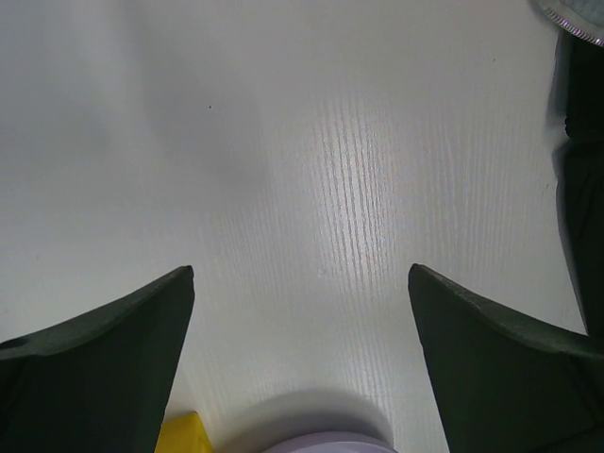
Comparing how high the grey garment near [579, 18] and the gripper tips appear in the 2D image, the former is higher.
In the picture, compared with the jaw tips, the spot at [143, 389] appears lower.
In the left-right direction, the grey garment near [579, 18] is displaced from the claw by 18 centimetres right.
